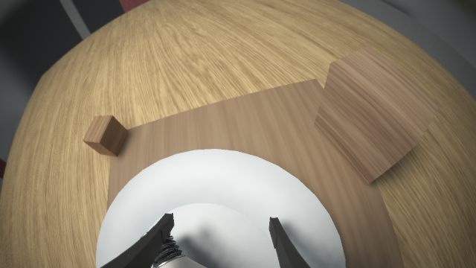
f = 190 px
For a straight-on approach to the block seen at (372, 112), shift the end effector 99 mm right and 74 mm up.
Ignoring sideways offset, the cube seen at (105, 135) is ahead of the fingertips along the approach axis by 66 mm.
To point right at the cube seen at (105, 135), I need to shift 138 mm left and 53 mm up.
